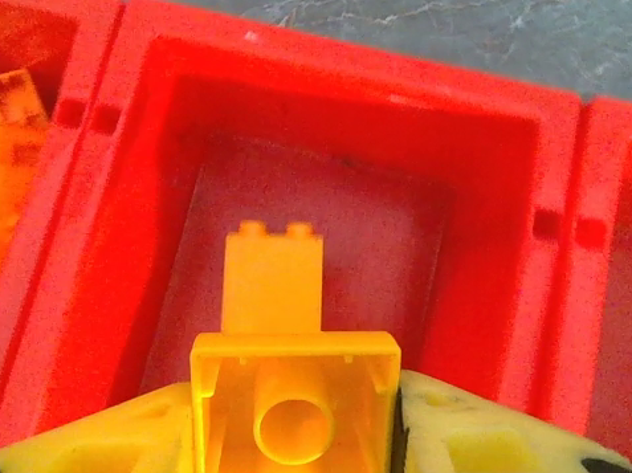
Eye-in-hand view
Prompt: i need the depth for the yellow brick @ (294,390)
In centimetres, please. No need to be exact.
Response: about 8 cm

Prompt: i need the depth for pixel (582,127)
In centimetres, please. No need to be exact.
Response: about 13 cm

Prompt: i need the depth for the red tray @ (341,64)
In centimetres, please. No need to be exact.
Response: about 13 cm

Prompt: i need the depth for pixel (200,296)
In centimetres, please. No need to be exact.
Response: about 20 cm

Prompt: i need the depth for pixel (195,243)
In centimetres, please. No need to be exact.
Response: about 20 cm

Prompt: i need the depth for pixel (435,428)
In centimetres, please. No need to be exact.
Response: about 7 cm

